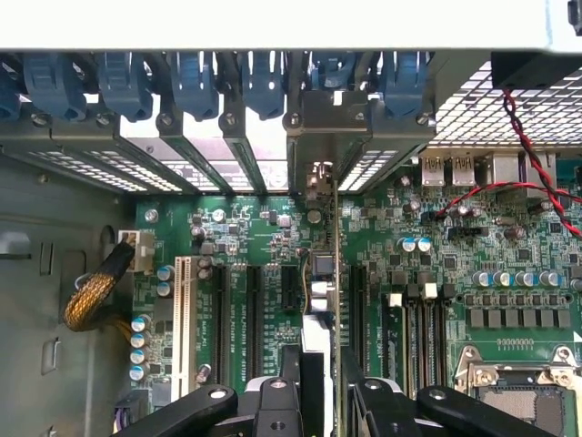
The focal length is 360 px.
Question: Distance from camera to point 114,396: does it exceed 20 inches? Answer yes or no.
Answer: no

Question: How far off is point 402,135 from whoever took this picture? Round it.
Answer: Approximately 0.11 metres.

